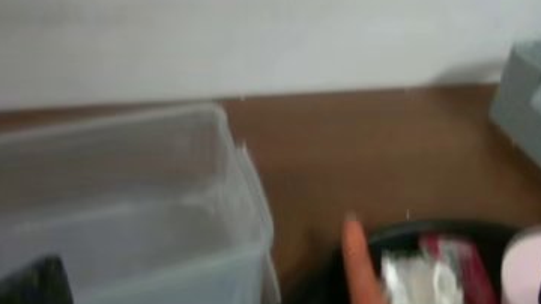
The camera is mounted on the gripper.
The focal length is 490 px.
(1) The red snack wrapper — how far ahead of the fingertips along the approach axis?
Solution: 26.6 centimetres
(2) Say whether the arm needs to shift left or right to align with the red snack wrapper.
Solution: right
